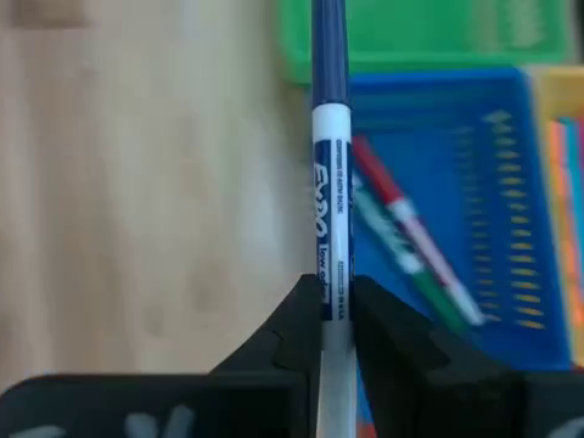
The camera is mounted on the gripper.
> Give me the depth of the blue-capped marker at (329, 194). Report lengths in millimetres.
106 mm, roughly.
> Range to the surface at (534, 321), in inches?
It's about 8.1 in away.
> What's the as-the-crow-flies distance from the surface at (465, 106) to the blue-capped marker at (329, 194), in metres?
Around 0.152 m, point to point.
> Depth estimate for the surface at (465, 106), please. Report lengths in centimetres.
The camera is 21.8 cm from the surface at (465, 106).
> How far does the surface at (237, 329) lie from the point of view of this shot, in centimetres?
I'd estimate 21.4 cm.
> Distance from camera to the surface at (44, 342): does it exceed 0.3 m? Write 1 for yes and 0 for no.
0
